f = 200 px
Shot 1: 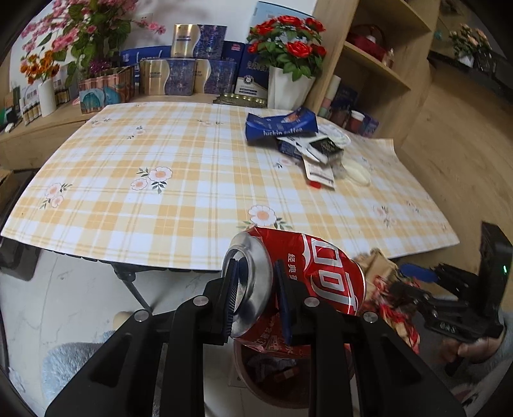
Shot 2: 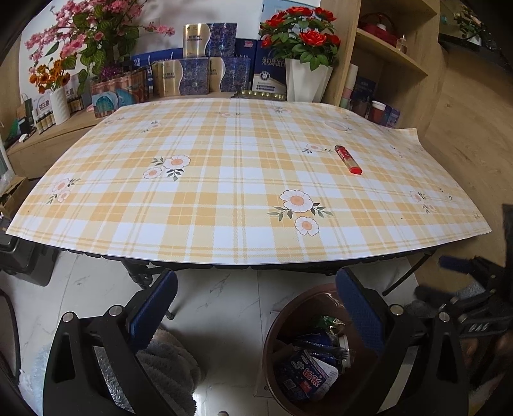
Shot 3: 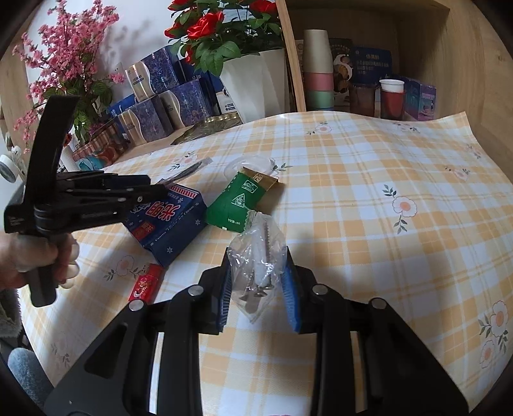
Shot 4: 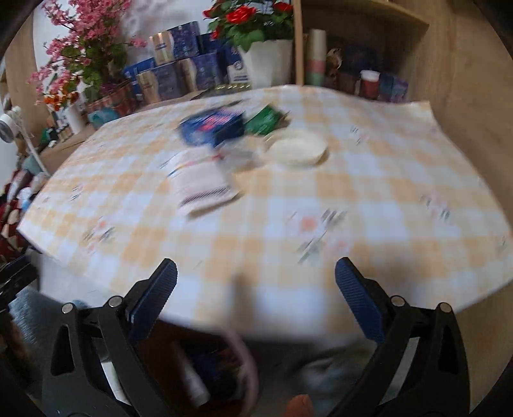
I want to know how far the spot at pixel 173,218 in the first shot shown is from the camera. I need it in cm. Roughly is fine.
24 cm
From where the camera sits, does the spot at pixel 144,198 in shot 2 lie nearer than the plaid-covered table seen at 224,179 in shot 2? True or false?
true
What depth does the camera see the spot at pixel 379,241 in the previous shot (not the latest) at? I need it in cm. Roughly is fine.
15 cm
